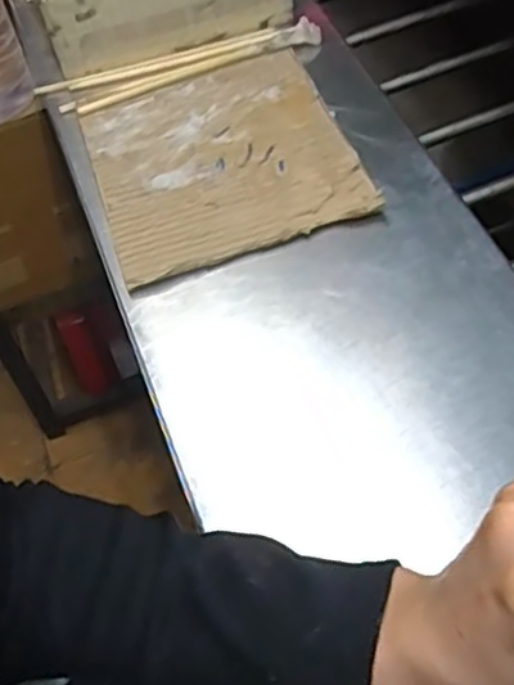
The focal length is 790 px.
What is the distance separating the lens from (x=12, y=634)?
1.105 ft

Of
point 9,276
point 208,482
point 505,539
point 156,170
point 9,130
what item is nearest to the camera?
point 505,539

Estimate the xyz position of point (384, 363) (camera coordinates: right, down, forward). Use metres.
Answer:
(0.074, 0.011, 0.476)

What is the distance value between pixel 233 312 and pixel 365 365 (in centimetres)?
8.7

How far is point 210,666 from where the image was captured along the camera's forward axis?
1.036 ft

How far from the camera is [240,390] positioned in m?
0.476

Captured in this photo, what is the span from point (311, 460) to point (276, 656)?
6.45 inches

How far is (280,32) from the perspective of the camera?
609 millimetres

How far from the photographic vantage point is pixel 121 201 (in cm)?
53.9

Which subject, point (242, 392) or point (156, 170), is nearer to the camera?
point (242, 392)

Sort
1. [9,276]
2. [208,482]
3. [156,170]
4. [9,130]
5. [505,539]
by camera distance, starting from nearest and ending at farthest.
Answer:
[505,539] < [208,482] < [156,170] < [9,130] < [9,276]

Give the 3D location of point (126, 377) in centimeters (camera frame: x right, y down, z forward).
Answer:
(-21.4, 5.5, 128.7)

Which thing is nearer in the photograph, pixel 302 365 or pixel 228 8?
pixel 302 365

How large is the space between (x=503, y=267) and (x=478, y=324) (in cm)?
4.5

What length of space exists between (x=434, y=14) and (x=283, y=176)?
0.268 metres

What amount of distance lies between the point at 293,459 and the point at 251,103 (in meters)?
0.274

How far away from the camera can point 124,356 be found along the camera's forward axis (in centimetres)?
125.1

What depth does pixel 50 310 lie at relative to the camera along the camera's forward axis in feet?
3.348

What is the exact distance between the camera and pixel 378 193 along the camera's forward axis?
1.711 feet

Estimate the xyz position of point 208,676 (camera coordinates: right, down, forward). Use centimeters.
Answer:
(-1.9, 12.7, 31.7)

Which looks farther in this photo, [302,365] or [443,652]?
[302,365]

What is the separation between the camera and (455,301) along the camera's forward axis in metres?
0.495

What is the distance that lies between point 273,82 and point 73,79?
0.520 ft
